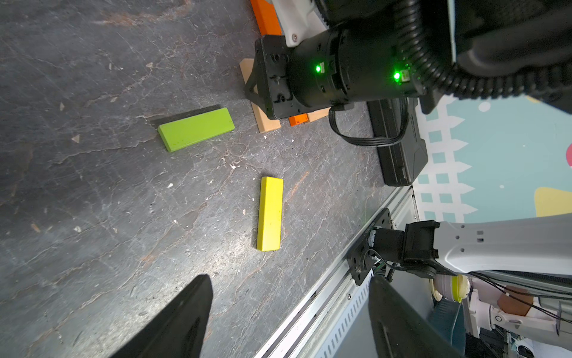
Operator: To grab the yellow block seen at (273,184), do I steer left or right?
Robot: Left
Operator: Horizontal and vertical move so the jaws point at the green block seen at (183,132) (mm)? A rough figure will do. Say it as you would aloud.
Robot: One hundred five millimetres to the left, thirty-two millimetres up
Operator: what's the forward distance to the green block seen at (183,132) from the fingertips along the approach axis
Give it in mm. A rough figure will do. Say it as you would aloud.
Robot: One hundred thirty-five millimetres
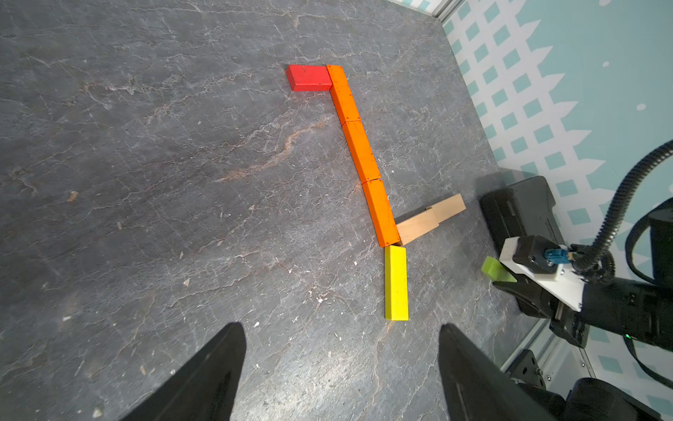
Operator: To grab the small yellow wooden block seen at (396,253), do I steer left or right?
Robot: Right
Operator: what's the forward distance to the small yellow wooden block seen at (396,253) from the fingertips along the approach axis
Give it in mm. A rough figure will do. Say it as you would aloud.
Robot: Two hundred millimetres
